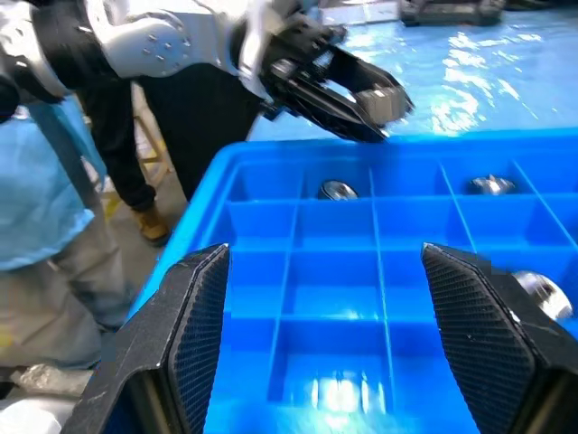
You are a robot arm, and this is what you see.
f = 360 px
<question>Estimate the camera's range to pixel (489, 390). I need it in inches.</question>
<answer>2.8</answer>
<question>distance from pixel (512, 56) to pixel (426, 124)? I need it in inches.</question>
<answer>10.8</answer>
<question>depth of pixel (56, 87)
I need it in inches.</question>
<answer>10.3</answer>
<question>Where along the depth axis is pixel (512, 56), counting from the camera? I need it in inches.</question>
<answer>21.6</answer>
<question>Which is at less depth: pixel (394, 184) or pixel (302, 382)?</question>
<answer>pixel (302, 382)</answer>
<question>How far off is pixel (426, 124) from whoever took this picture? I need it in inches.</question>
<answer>16.2</answer>
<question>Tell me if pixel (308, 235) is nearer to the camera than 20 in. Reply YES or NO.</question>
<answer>YES</answer>
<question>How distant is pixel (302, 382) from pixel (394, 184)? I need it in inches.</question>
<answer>6.7</answer>
